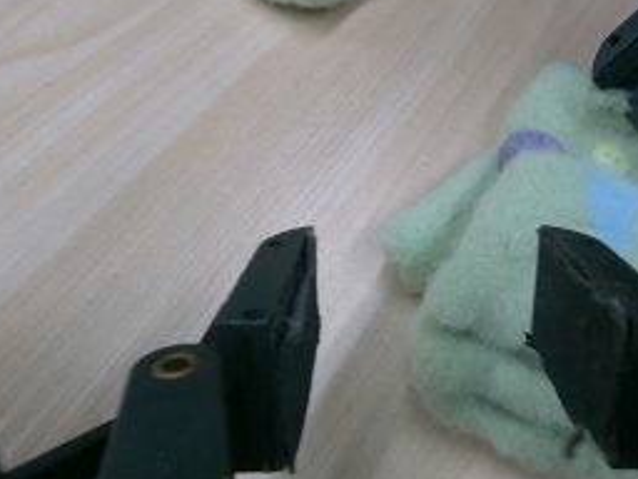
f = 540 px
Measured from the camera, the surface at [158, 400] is 6.5 cm away.
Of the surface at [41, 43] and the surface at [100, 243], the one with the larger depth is the surface at [41, 43].
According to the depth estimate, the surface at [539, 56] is 18.6 cm from the camera.
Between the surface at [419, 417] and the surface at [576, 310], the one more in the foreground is the surface at [576, 310].
